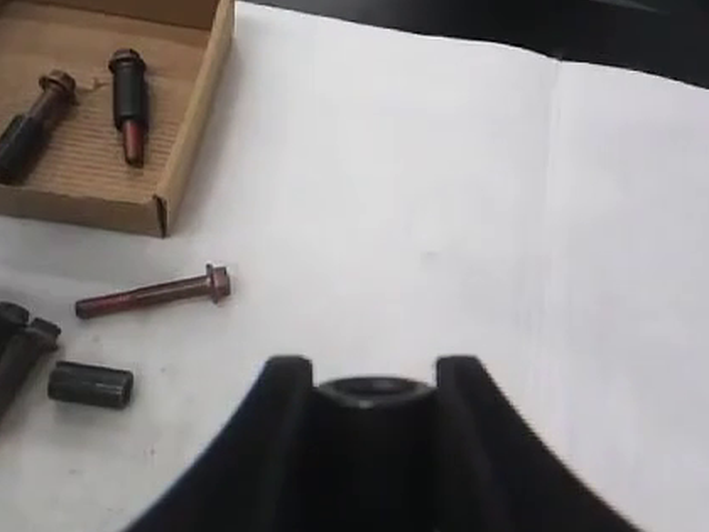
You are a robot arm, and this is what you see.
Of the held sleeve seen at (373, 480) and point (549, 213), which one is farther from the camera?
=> Point (549, 213)
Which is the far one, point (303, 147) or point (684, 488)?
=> Point (303, 147)
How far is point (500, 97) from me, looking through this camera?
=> 19.7 inches
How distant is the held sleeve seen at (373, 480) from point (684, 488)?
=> 13.4 inches
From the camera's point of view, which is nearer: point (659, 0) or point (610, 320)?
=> Point (610, 320)
